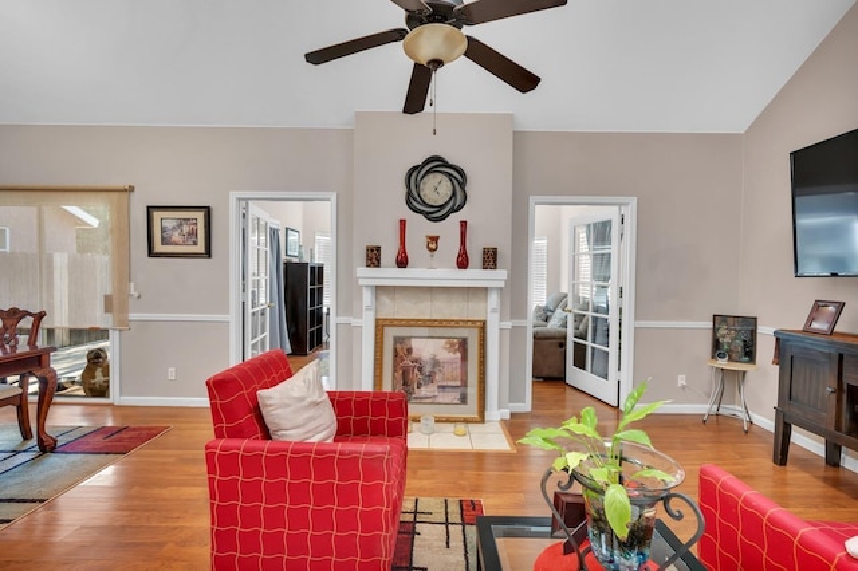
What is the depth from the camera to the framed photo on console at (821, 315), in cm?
293.8
